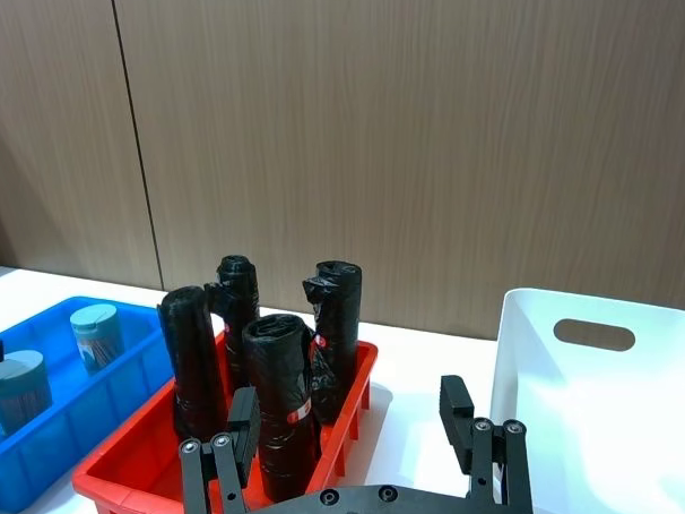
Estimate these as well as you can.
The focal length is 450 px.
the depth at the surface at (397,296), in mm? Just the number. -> 636
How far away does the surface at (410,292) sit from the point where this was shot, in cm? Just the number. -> 62.9
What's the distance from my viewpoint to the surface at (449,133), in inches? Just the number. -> 21.2
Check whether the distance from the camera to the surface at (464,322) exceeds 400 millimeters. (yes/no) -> yes
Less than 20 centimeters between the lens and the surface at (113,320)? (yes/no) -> no
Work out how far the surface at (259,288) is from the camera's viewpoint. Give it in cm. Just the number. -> 70.1
